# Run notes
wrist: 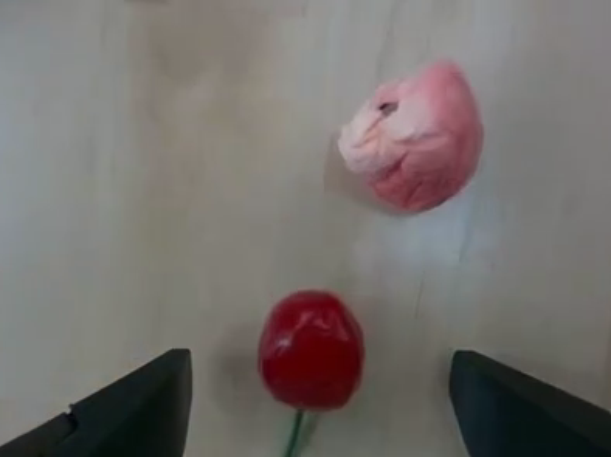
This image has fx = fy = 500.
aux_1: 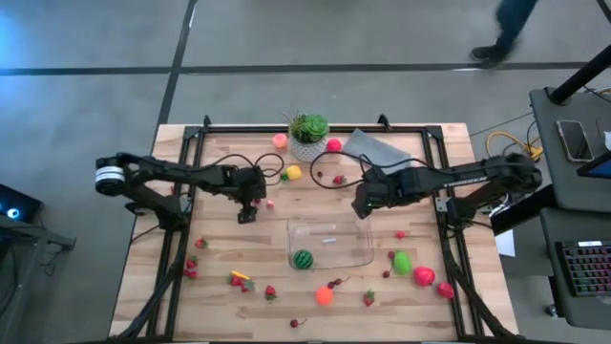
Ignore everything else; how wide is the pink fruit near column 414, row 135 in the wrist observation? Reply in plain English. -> In reality, the pink fruit near column 414, row 135 in the wrist observation is 2.7 cm wide.
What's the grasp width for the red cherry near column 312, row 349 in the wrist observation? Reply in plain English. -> The real width of the red cherry near column 312, row 349 in the wrist observation is roughly 2.1 cm.
